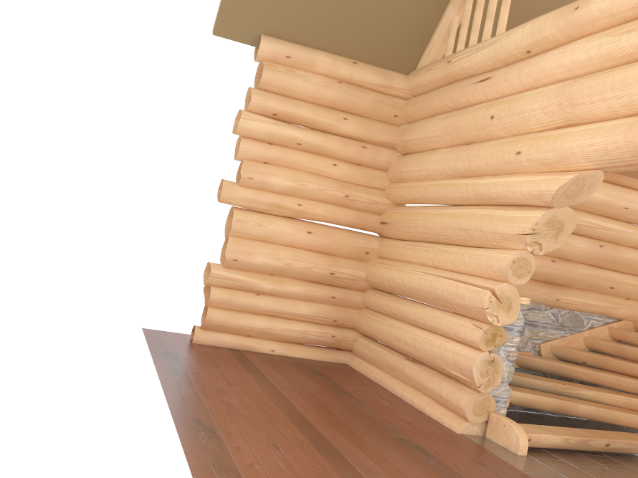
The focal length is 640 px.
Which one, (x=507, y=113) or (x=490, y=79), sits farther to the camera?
(x=490, y=79)

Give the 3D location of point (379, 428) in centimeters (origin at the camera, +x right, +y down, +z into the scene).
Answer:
(59, 185, 620)

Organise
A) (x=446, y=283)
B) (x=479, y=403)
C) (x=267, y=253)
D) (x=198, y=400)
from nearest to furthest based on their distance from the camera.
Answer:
(x=198, y=400) → (x=479, y=403) → (x=446, y=283) → (x=267, y=253)

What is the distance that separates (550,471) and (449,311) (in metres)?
2.17

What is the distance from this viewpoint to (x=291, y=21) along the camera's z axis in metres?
8.76

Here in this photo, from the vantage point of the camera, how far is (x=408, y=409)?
7.24 meters

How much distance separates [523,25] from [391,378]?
14.7 feet

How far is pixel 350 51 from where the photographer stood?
917 cm

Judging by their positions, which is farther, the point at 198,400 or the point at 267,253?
the point at 267,253

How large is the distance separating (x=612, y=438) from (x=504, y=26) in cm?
486

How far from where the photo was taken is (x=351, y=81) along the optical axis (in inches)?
364

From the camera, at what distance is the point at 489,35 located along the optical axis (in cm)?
800

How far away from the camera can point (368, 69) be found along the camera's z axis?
30.4ft

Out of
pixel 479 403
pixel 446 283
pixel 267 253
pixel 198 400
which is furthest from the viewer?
pixel 267 253

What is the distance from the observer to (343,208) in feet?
30.8

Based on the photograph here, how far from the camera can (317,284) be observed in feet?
30.6

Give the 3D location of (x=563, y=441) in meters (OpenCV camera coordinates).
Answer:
(2.49, 2.07, 6.52)

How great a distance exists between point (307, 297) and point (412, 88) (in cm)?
343

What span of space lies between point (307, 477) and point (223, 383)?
2.46 m

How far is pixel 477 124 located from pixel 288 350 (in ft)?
13.4

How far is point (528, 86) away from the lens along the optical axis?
6.83 m

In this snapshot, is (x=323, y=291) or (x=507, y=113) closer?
(x=507, y=113)

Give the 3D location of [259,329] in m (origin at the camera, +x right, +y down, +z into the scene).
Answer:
(-0.84, 1.28, 8.98)
